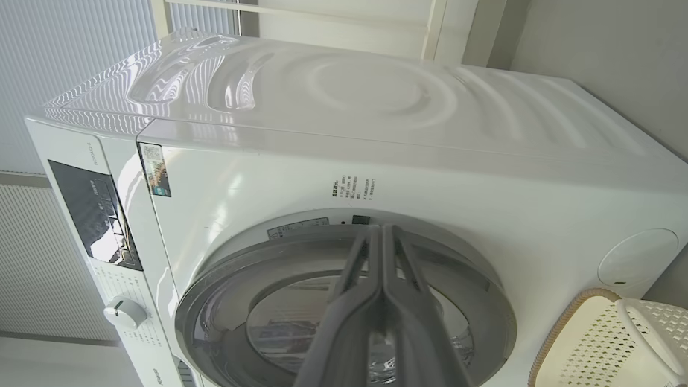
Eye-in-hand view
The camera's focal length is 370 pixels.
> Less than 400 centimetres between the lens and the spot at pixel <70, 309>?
yes
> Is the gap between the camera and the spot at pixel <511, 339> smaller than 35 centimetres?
no
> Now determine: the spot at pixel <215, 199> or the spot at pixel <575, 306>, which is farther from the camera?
the spot at pixel <575, 306>
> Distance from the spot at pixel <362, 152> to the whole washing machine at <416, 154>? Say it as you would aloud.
six centimetres
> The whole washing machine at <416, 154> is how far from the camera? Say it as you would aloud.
forty centimetres
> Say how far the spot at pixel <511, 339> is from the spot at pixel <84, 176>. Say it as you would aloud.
fifty-six centimetres
